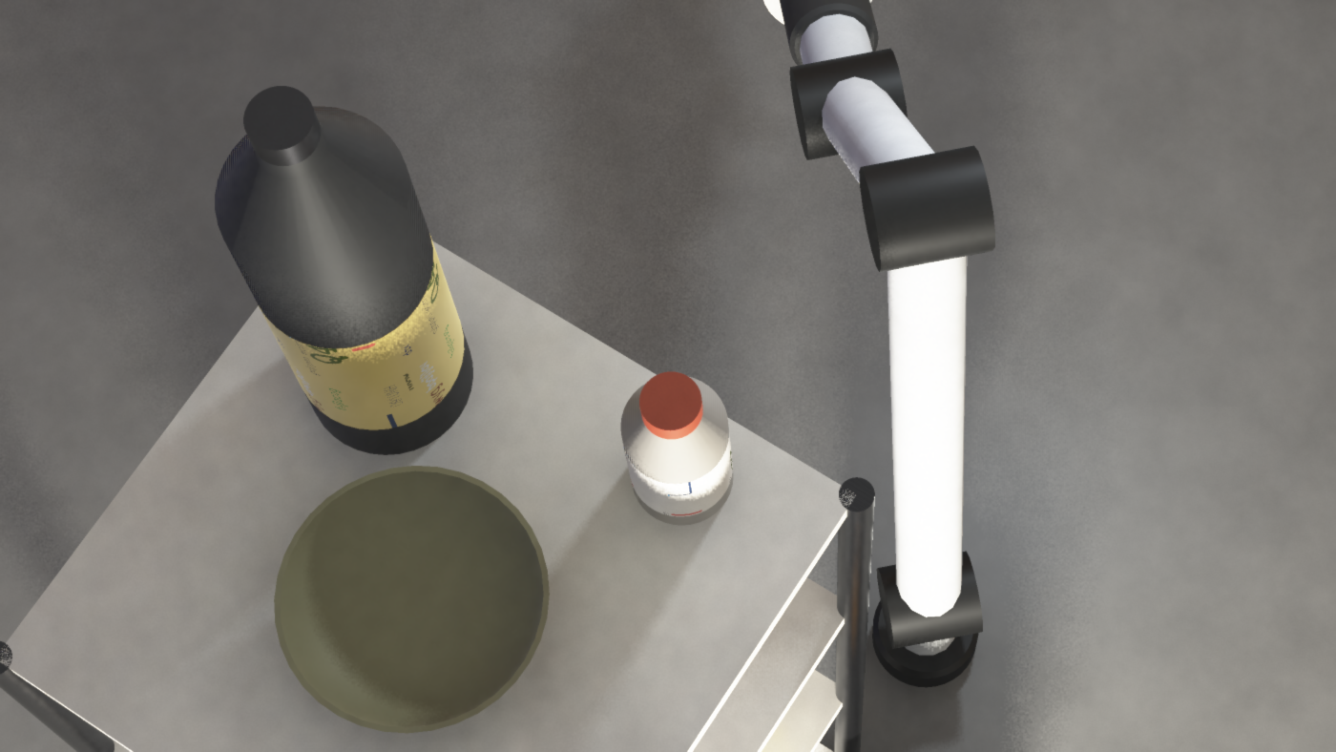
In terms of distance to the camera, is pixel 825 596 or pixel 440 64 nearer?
pixel 825 596

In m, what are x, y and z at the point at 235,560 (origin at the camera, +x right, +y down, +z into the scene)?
(-0.224, 0.095, 1.387)

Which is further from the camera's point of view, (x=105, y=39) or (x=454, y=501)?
(x=105, y=39)

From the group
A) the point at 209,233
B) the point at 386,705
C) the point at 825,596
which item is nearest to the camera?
the point at 386,705

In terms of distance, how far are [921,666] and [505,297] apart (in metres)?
0.66

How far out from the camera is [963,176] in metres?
1.47

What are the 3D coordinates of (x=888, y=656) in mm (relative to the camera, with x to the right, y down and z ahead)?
(163, 206, 1979)

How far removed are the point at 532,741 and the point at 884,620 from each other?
68.1cm

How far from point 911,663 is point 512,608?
675 mm

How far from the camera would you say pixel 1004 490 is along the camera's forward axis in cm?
205.4

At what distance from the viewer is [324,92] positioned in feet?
7.24

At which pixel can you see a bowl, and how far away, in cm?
[411, 599], 137.1 cm

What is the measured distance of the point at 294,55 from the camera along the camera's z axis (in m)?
2.22

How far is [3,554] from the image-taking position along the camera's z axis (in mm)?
2080

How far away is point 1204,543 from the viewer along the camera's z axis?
2031mm

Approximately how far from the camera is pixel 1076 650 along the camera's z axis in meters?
2.01

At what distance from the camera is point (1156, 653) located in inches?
78.88

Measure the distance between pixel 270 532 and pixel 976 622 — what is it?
0.67 meters
